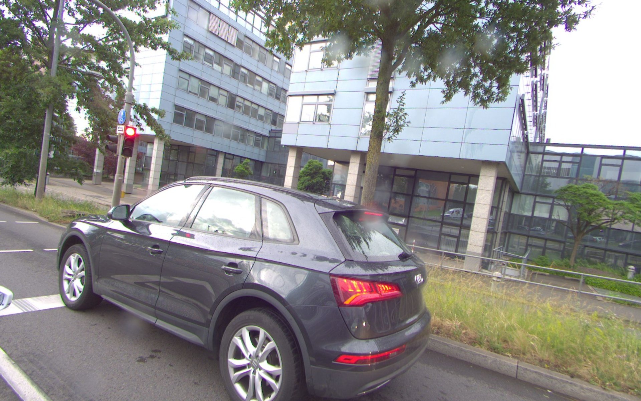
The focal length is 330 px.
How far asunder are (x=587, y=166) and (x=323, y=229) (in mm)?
31402

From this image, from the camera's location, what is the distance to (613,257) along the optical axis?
24729 millimetres

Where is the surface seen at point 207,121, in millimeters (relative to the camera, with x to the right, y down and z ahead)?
(-14017, -10309, 40298)

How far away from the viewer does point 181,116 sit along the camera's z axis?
39.3 metres

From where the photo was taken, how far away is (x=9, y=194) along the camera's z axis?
1344cm

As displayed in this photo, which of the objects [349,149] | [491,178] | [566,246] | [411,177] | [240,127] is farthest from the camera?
[240,127]

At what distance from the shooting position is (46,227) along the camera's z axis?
9.13m

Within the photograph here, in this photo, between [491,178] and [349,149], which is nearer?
[491,178]

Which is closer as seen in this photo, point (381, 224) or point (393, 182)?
point (381, 224)

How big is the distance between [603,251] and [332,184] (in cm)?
2134

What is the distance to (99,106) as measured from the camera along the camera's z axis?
42.0 ft

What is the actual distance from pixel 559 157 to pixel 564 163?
645 millimetres

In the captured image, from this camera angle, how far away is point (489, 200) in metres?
16.2

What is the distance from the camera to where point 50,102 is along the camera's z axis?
1175 cm

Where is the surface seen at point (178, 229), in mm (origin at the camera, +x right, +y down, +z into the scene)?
(-1304, 176, 2990)

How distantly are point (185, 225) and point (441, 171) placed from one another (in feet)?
72.5

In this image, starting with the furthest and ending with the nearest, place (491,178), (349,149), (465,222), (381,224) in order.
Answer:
(465,222), (349,149), (491,178), (381,224)

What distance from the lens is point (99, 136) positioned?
46.1ft

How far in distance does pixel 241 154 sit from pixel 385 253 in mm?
39706

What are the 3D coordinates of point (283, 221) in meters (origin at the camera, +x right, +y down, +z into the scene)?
(-0.30, 0.09, 2.61)

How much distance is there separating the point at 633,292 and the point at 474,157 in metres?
9.50

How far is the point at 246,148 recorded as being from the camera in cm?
4138

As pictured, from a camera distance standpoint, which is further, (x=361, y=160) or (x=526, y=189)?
(x=526, y=189)
